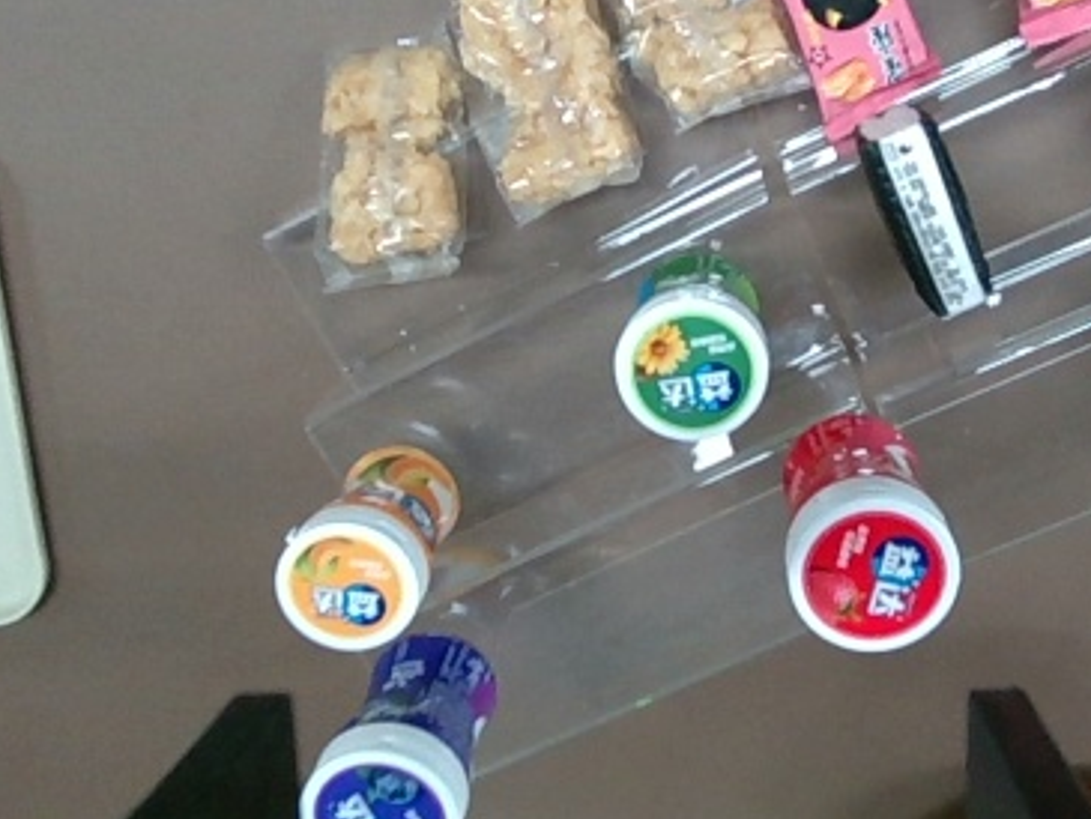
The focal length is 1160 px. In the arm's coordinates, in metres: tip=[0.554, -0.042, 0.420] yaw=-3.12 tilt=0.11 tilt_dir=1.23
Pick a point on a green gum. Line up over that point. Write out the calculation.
Green gum: pixel (694, 360)
Spot straight below the gripper: (733, 215)
Error right in the picture ≈ -0.010 m
Error up in the picture ≈ -0.028 m
Picture right, in the arm's axes = (cos(yaw), sin(yaw)) = (cos(-3.12), sin(-3.12)) = (-1.000, -0.022)
Picture up, in the arm's axes = (-sin(yaw), cos(yaw)) = (0.022, -1.000)
Move = error right · picture right + error up · picture up = -0.010 · (-1.000, -0.022) + (-0.028) · (0.022, -1.000) = (0.009, 0.028) m
Target = tip + move = (0.554, -0.042) + (0.009, 0.028) = (0.563, -0.014) m
Length of the move = √(0.009² + 0.028²) = 0.029 m
Lined up already (within 0.02 m)? 0.029 ≥ 0.02, so no
